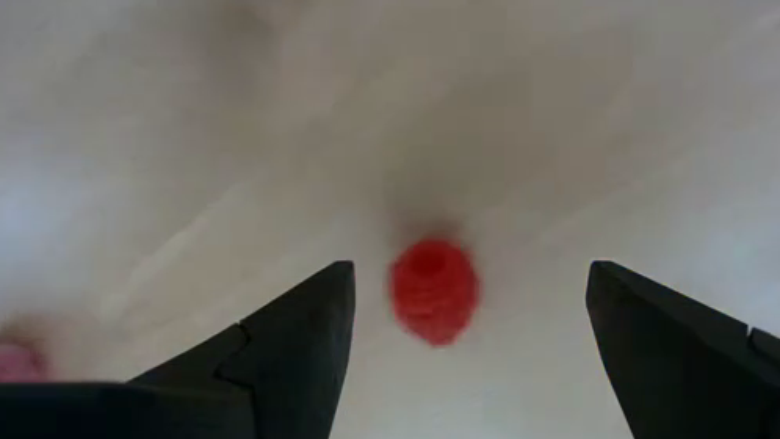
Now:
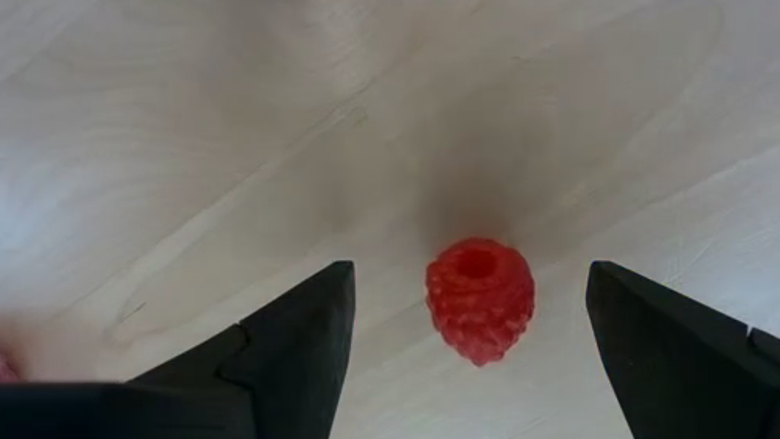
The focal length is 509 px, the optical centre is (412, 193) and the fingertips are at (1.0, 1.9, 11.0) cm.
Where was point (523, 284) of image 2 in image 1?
[470, 280]
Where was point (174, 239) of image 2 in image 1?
[170, 243]
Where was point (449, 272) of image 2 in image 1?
[405, 271]
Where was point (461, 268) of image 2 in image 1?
[414, 268]
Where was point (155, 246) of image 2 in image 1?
[154, 250]
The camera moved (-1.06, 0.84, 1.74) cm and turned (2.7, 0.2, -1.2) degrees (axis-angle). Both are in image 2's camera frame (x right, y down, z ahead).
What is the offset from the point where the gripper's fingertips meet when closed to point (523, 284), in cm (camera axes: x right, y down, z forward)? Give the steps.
Match in image 1: (470, 280)
Lens distortion: small
Corrected for the turn = (470, 280) rotated by (-2.7, -0.2, 1.2) degrees = (467, 306)
Disparity in x = 467 − 523 = -56 px
Pixels from centre = 467 − 412 = 55 px
Depth = (focal length × move right − pixels from centre × move ahead) / disparity = (509 × (-1.06) − 55 × 1.74) / (-56) = (-539.54 − 95.7) / (-56) = -635.24 / (-56) = 11.3 cm
Right of the camera = (x − centre x) × depth / focal length = (523 − 412) × 11.3 / 509 = 2.5 cm
Down from the camera = (y − centre y) × depth / focal length = (284 − 193) × 11.3 / 509 = 2.0 cm
Offset = (right, down, depth) − fingertips = (2.5, 2.0, 11.3) − (1.0, 1.9, 11.0) = (1.5, 0.1, 0.3) cm
Between the fingers? yes
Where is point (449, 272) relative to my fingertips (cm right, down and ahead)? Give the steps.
Match in image 1: (405, 271)
Lens distortion: small
Corrected for the turn = (405, 271) rotated by (-2.7, -0.2, 1.2) degrees = (401, 296)
Disparity in x = 401 − 449 = -48 px
Pixels from centre = 401 − 412 = -11 px
Depth = (focal length × move right − pixels from centre × move ahead) / disparity = (509 × (-1.06) − (-11) × 1.74) / (-48) = (-539.54 − (-19.14)) / (-48) = -520.4 / (-48) = 10.8 cm
Right of the camera = (x − centre x) × depth / focal length = (449 − 412) × 10.8 / 509 = 0.8 cm
Down from the camera = (y − centre y) × depth / focal length = (272 − 193) × 10.8 / 509 = 1.7 cm
Offset = (right, down, depth) − fingertips = (0.8, 1.7, 10.8) − (1.0, 1.9, 11.0) = (-0.2, -0.2, -0.2) cm
Between the fingers? yes
